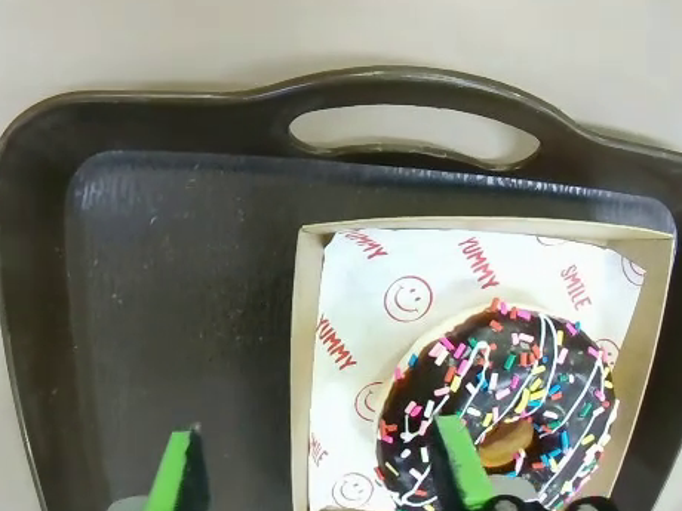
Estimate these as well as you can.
Does the gap between the lens and the paper-lined box at (487, 228) exceed 0.4 metres? Return a boolean.
False

For my depth test, please say which of the spot at (211, 408) and the spot at (421, 498) is the farther object.
spot at (211, 408)

How far apart, point to point, are the spot at (211, 408) and the paper-lined box at (487, 228), in metres? Round it. Digits only.
0.13

I want to know how far the spot at (438, 305) is from the spot at (349, 332). In metres, please. Round it. Digits only.
0.03

How far does the camera sit from the spot at (438, 305), in metres? Round it. Digits only.
0.19

the depth at the spot at (94, 285), in metres? Round it. Digits only.
0.19

Checking: how far is the spot at (611, 359) from my camera right now, in metres? Round it. Digits only.
0.20

